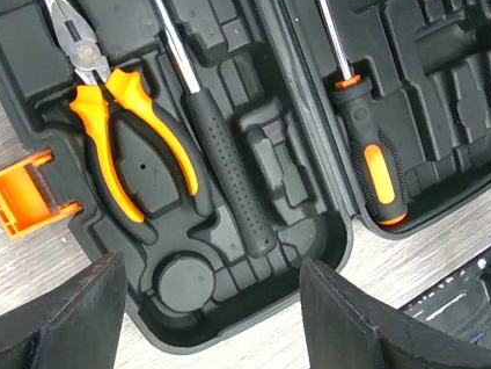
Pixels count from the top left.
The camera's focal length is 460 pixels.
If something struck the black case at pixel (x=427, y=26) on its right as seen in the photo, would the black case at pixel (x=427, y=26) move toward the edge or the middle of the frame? the middle
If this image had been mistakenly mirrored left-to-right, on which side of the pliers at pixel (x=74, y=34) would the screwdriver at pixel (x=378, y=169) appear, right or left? left
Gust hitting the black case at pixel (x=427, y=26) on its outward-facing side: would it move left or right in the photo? left
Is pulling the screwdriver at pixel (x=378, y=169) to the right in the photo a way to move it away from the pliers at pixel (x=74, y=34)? yes
